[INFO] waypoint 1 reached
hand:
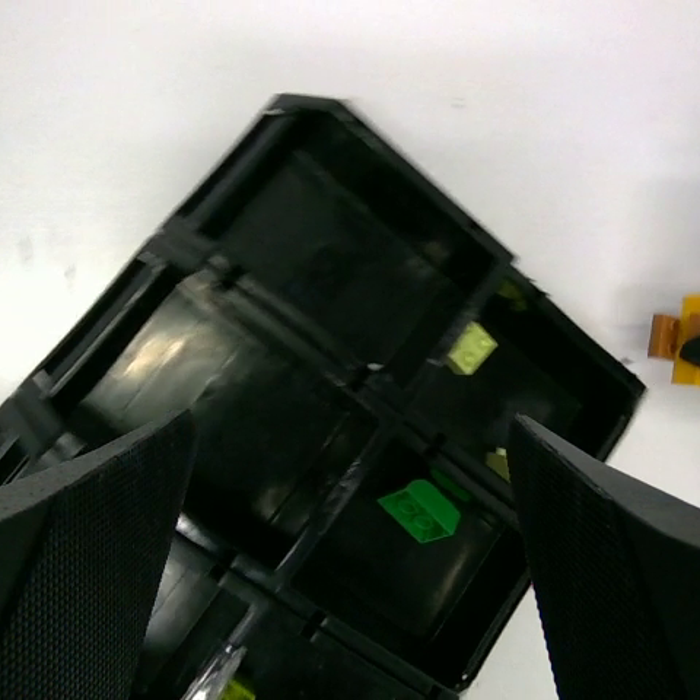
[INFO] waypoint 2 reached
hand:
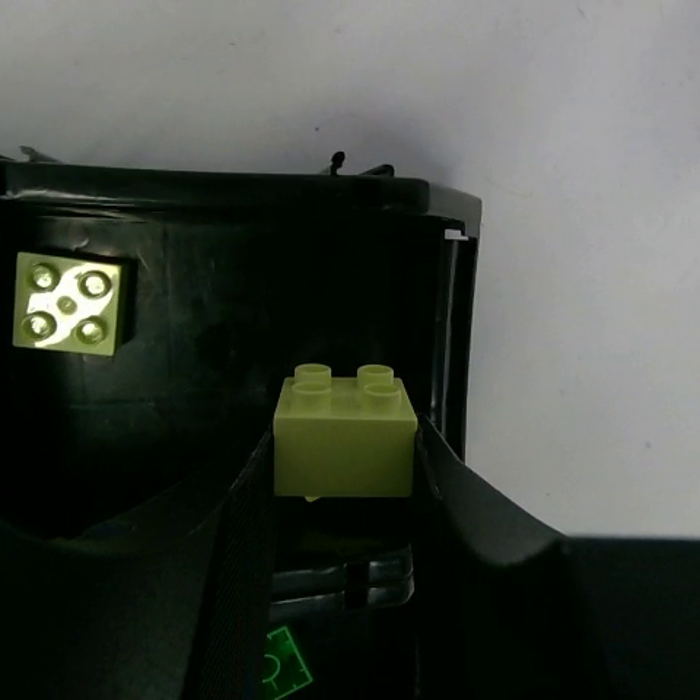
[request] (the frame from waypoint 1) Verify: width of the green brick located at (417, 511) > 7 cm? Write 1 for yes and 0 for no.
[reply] 0
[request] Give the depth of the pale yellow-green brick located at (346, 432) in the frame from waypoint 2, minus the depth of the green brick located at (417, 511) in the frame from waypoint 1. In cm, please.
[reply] -27.0
